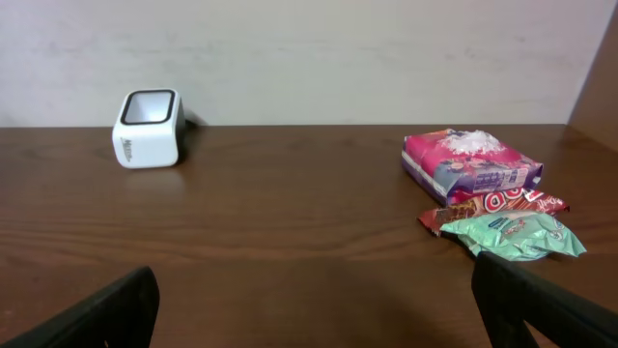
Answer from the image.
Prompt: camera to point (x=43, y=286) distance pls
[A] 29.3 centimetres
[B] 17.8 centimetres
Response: A

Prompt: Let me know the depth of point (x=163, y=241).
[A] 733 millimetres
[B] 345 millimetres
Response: B

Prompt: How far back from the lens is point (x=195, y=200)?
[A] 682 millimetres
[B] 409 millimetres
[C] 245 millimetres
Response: B

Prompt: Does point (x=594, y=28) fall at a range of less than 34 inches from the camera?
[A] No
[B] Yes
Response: B

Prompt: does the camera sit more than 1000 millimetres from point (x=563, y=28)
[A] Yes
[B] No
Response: B

